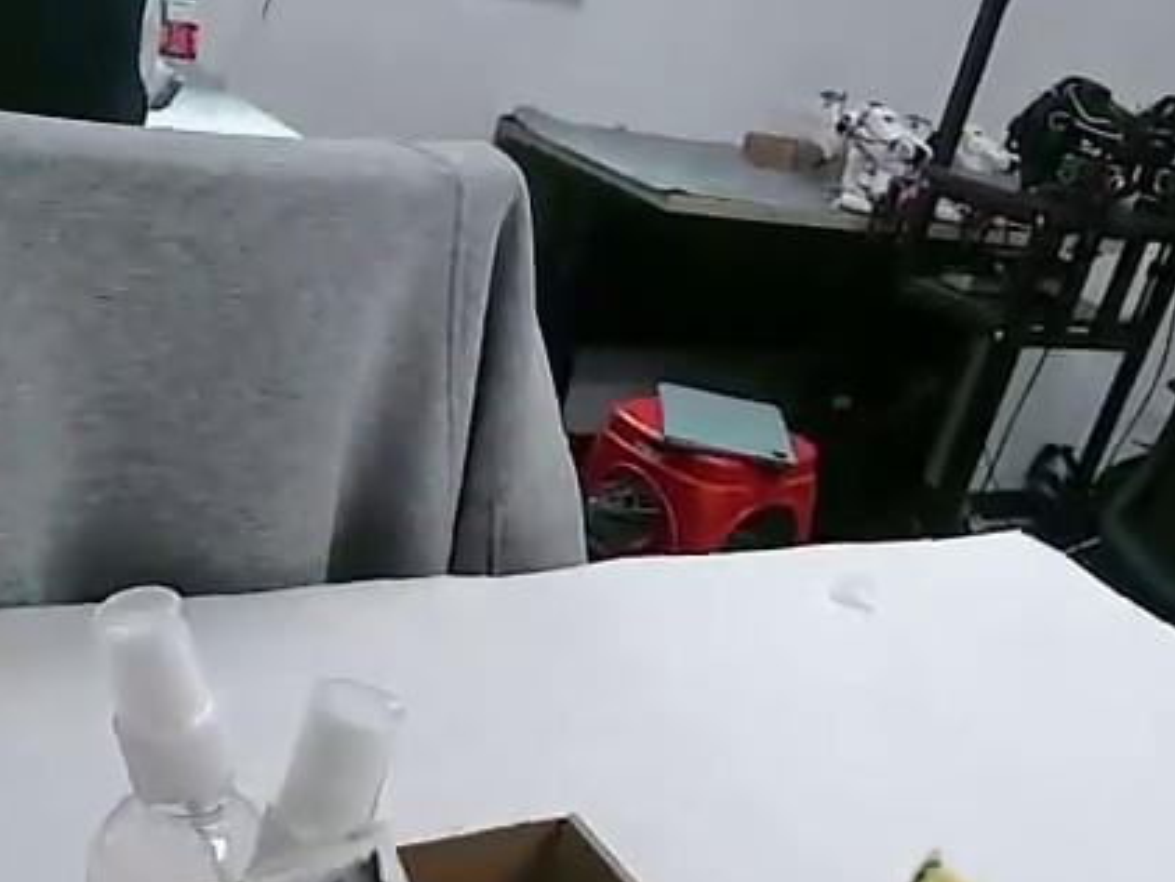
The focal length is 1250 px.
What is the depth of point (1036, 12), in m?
2.355
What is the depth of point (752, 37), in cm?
218.2
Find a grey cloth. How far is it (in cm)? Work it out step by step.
Position in the image: (15, 341)
Edge pixels: (87, 124), (87, 598)
Span in the image = 598 − 124 = 474 px
Actual span ≈ 18.3 cm
Distance from the camera = focal length × actual span ÷ span in the image = 1250 × 18.3 ÷ 474 = 48.3 cm
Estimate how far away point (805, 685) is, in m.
0.519
